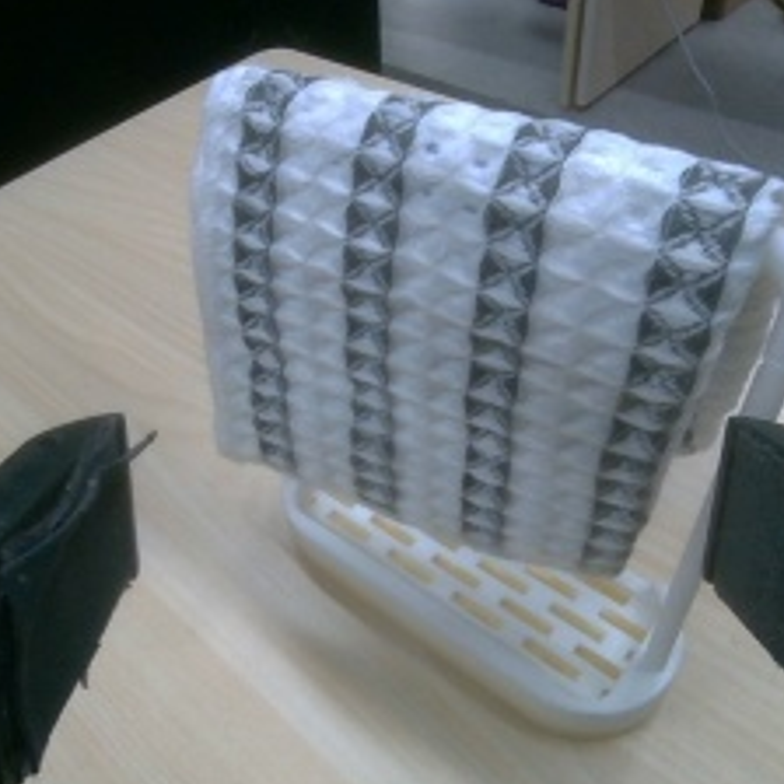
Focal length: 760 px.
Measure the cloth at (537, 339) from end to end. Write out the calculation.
True size ≈ 14.3 cm
Endpoints: (197, 269), (742, 381)
Size in pixels = √((742 − 197)² + (381 − 269)²) = 556 px
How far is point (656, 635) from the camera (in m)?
0.239
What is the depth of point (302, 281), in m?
0.199
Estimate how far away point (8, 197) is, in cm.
55.1
